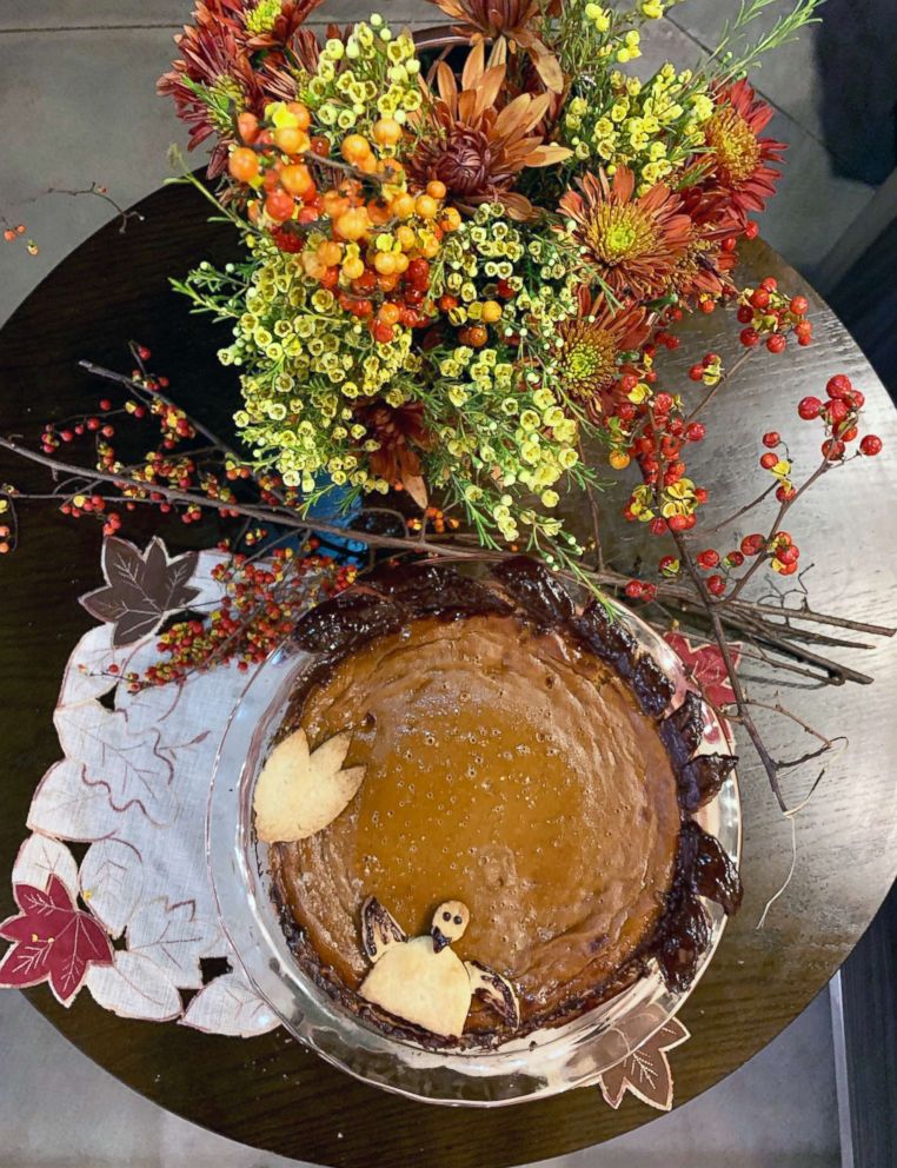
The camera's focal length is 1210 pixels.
Query: What depth would a depth sensor at the camera report for the orange chrysanthemum at (x=479, y=138)? [inches] Digits only.
Result: 16.8
Query: In this photo, does the glass pie dish lie less than 40 in from the point the shot was taken from?
Result: Yep.
Query: does the camera sit more than 7.4 in from the orange berry cluster at (x=346, y=214)
Result: Yep.
Query: How far into the scene is the surface at (x=543, y=306), counting from the camera? [inches] Digits only.
Result: 18.0
Query: What is the distance between the glass pie dish at (x=363, y=1036) and the surface at (x=25, y=333), measured point to point? [inches] Digits only.
Result: 16.1
Query: Report the depth value at the surface at (x=895, y=590). [inches] Digits only.
Result: 26.0
